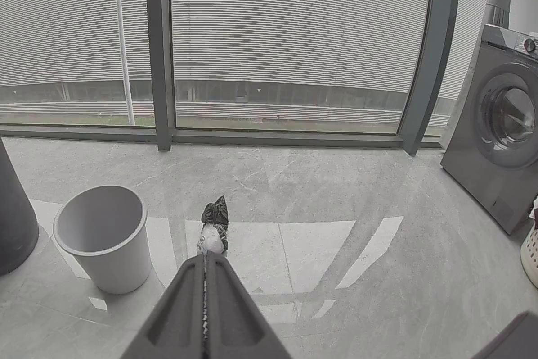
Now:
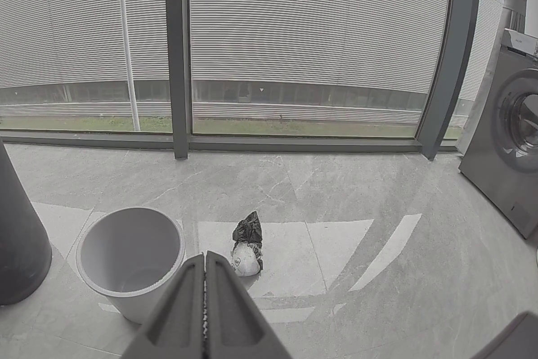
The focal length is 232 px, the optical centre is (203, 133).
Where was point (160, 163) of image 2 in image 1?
[144, 154]
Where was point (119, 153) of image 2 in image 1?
[107, 145]
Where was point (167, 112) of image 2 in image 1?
[153, 109]
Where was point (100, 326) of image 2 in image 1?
[75, 295]
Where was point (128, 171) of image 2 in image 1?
[114, 161]
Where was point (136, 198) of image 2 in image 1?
[119, 185]
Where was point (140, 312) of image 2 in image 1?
[107, 277]
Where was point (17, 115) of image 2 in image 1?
[15, 114]
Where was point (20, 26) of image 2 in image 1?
[17, 26]
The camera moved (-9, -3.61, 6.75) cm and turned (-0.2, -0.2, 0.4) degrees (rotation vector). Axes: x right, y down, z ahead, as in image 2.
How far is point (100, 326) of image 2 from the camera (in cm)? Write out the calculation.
Same point in image 1: (75, 295)
Lens distortion: too large to triangulate
Depth: about 45.2 cm
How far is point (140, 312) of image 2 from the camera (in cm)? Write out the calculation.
Same point in image 1: (107, 277)
Lens distortion: too large to triangulate
Depth: about 41.1 cm
